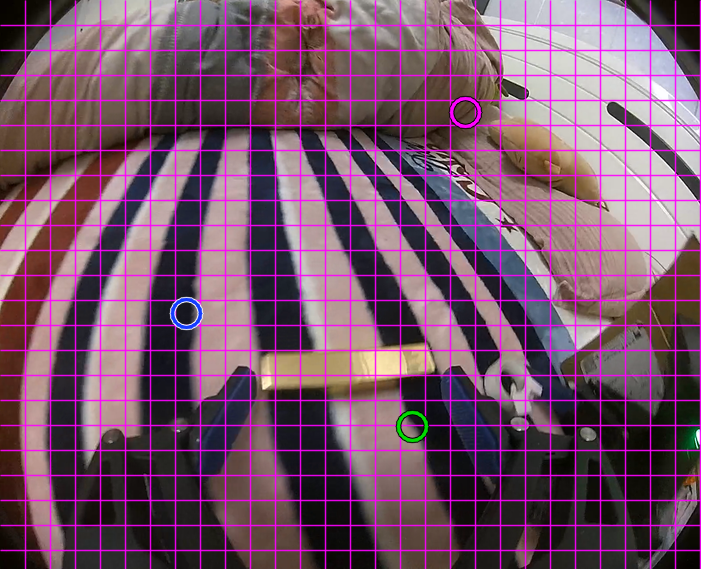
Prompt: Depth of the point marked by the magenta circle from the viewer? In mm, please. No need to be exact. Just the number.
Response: 406

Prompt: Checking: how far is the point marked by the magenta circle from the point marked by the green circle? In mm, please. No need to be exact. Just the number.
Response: 549

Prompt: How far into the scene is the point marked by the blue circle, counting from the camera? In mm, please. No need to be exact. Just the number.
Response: 134

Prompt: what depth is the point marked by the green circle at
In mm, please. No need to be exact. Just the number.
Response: 130

